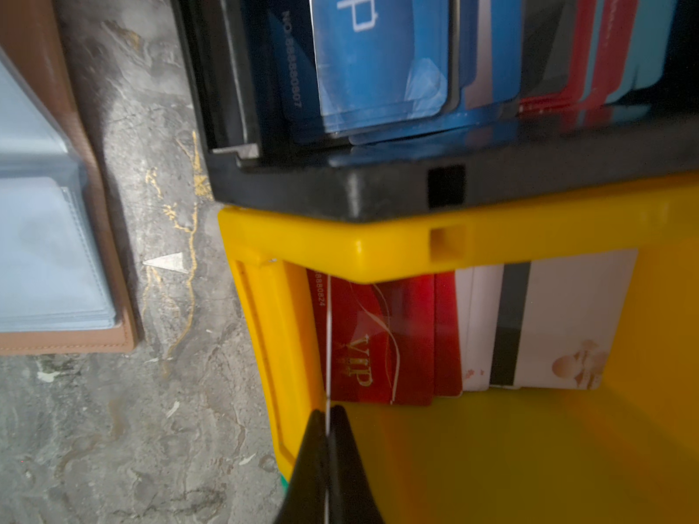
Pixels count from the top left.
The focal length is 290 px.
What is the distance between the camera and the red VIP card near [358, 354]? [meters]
It's 0.142 meters away.
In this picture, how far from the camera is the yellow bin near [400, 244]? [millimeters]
59 millimeters, roughly.
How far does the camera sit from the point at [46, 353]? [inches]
5.5 inches.
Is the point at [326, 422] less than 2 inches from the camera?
no
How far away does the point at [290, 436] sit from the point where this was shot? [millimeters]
113 millimeters from the camera.
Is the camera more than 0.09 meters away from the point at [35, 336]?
yes
